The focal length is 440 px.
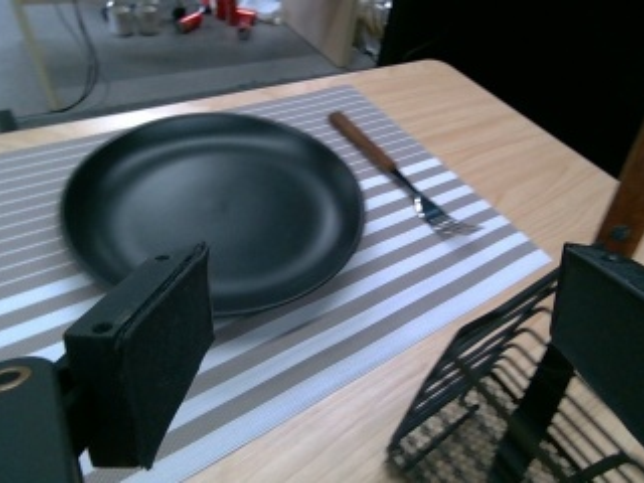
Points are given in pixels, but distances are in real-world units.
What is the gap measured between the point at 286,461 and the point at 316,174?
0.734ft

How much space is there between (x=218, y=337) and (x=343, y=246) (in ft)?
0.344

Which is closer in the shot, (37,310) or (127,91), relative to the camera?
(37,310)

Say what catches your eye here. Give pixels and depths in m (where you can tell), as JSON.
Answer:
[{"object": "plate", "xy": [212, 208], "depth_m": 0.339}, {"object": "basket", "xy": [481, 403]}, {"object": "fork", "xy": [379, 155], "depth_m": 0.410}]

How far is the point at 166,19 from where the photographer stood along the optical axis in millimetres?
2151

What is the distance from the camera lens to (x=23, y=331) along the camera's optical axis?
26.1cm

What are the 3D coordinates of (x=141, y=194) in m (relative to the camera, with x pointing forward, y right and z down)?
(0.338, -0.136, -0.036)

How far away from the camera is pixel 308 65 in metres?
2.010

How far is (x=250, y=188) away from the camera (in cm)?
36.0

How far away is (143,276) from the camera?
0.269ft

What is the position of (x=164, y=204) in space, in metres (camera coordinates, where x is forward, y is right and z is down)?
(0.336, -0.118, -0.028)

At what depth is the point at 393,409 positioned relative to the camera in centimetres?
25.3

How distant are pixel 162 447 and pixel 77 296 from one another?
4.49 inches

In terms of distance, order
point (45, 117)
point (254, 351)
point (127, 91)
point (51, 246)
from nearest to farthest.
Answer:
point (254, 351) → point (51, 246) → point (45, 117) → point (127, 91)

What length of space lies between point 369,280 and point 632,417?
243 millimetres

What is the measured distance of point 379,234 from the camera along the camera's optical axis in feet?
1.144

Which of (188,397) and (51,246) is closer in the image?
(188,397)

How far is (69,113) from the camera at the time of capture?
1.544m
